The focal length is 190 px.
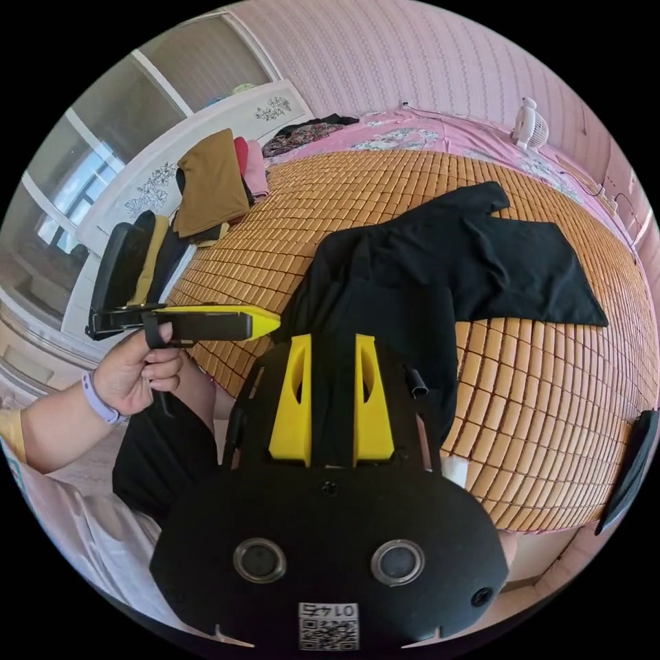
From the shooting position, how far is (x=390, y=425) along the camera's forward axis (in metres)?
0.07

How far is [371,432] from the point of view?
0.209 ft

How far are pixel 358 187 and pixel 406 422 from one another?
52.2 cm

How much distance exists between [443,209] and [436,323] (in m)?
0.24

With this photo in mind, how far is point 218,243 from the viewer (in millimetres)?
508

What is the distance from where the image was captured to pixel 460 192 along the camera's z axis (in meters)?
0.26

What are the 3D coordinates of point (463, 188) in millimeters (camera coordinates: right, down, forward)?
(275, -297, 264)

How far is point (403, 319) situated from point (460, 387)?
107mm

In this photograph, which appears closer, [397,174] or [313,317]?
[313,317]

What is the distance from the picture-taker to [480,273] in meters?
0.22

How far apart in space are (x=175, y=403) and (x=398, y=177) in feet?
2.38

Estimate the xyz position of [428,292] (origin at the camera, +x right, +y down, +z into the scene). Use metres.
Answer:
(0.123, -0.052, 0.213)

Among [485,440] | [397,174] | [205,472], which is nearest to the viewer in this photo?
[485,440]

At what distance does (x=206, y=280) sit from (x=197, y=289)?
0.124 feet

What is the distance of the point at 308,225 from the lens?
393mm

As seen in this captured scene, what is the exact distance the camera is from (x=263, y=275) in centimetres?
37.9

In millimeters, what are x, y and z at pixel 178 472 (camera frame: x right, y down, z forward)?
(-271, 248, 236)

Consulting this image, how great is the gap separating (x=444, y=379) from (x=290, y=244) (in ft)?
1.23

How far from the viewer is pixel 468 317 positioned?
0.693 ft

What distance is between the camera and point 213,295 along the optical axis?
16.41 inches

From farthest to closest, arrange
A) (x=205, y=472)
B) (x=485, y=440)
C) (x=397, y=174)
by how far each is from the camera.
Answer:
(x=397, y=174), (x=205, y=472), (x=485, y=440)

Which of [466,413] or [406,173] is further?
[406,173]

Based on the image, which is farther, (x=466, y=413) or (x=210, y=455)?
(x=210, y=455)
